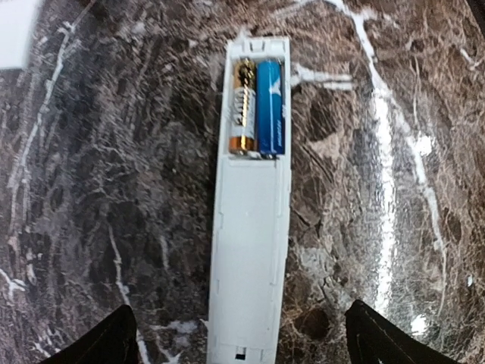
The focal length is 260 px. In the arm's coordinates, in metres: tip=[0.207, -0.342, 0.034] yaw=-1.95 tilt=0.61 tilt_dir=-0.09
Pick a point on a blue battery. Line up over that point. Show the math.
Blue battery: at (270, 130)
Spot straight below the gripper: (242, 320)
Gap right in the image ≈ 0.012 m
Gap up in the image ≈ 0.075 m
Image right, in the arm's axes = (cos(yaw), sin(yaw)) = (cos(-1.95), sin(-1.95)) = (-0.370, -0.929)
Image up, in the arm's axes = (-sin(yaw), cos(yaw)) = (0.929, -0.370)
Move = gap right * image right + gap up * image up = 0.012 * (-0.370, -0.929) + 0.075 * (0.929, -0.370) = (0.065, -0.039) m
New position = tip + move = (0.207, -0.342) + (0.065, -0.039) = (0.272, -0.381) m
Distance to move = sqrt(0.065^2 + (-0.039)^2) = 0.076 m
Lined up to begin with (within 0.02 m)? 0.076 >= 0.02, so no
